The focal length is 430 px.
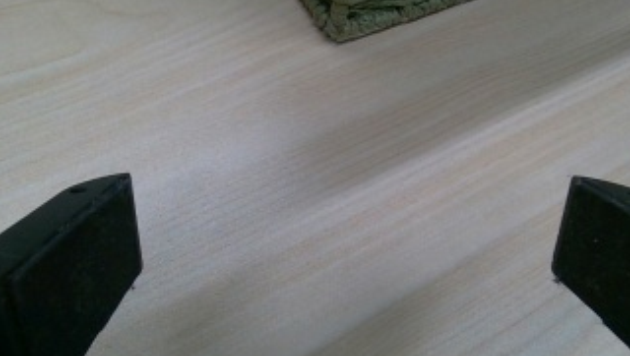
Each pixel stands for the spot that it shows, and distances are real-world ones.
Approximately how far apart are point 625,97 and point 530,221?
75mm

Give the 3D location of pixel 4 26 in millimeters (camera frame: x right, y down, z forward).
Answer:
(-109, -53, 151)

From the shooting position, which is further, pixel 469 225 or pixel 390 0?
pixel 390 0

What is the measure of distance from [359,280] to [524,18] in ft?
0.449

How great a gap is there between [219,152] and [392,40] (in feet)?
0.269

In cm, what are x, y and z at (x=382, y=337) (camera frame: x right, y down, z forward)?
(1.9, 4.4, 11.7)

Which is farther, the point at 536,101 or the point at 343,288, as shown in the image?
the point at 536,101

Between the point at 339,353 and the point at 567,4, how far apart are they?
179 millimetres

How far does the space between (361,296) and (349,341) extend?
1.3 cm

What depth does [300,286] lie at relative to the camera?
0.121 metres

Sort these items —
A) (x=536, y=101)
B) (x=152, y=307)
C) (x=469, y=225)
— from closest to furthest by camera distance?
(x=152, y=307) < (x=469, y=225) < (x=536, y=101)

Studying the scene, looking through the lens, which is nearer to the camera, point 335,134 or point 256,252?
point 256,252

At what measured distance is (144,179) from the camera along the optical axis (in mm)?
131

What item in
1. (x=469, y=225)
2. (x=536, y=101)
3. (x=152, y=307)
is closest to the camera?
(x=152, y=307)

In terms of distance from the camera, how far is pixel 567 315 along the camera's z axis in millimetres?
125

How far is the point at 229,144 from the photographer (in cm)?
13.9

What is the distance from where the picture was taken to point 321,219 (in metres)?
0.131

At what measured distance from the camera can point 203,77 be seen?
0.493 feet

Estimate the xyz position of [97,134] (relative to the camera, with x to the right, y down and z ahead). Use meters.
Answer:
(-0.069, -0.014, 0.136)

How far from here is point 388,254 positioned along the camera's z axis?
5.04 inches

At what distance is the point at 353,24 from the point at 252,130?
0.187 feet

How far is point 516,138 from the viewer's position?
15.3cm

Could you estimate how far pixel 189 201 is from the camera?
129mm
